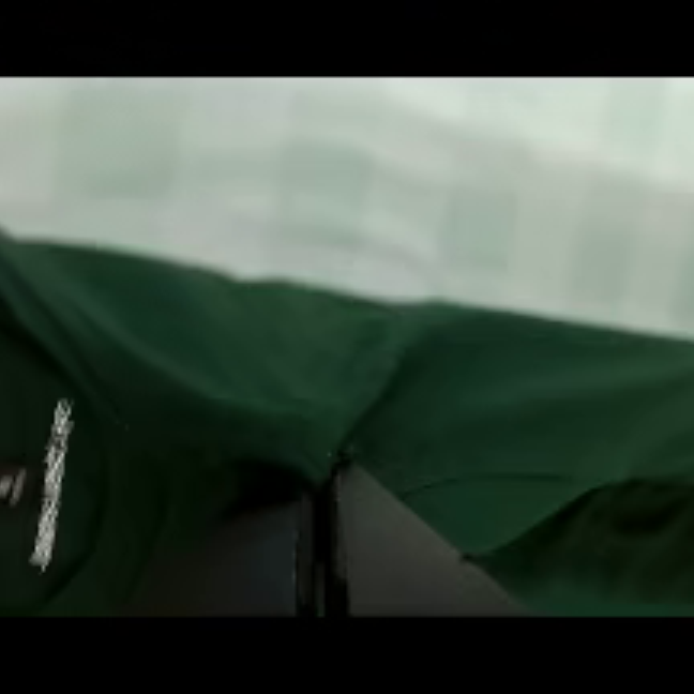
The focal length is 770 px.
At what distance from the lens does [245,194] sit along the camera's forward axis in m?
0.277

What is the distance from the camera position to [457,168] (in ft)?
1.049

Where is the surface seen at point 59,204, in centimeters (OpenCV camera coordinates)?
(-9.2, -4.6, 24.6)

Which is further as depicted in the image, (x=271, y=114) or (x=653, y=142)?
(x=653, y=142)

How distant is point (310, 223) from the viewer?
0.292m

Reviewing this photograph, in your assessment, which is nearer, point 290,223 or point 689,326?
point 290,223

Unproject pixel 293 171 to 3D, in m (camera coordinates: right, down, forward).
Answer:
(-0.019, -0.064, 0.284)

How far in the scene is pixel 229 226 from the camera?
0.909 feet

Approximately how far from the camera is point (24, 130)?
237 millimetres

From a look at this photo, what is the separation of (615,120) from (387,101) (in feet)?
0.402

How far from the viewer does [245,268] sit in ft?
0.925

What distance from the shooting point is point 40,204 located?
0.243 metres

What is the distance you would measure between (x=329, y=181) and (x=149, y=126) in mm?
70

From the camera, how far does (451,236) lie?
32.4 cm

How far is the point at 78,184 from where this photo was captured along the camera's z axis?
0.248 m

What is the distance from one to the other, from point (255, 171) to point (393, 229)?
0.063 meters

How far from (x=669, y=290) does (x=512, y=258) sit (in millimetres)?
105

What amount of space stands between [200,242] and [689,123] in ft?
0.831

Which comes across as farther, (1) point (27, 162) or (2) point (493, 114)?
(2) point (493, 114)

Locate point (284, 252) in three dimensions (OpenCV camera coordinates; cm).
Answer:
(-2.3, -3.5, 28.9)

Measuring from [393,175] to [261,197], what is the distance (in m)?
0.057
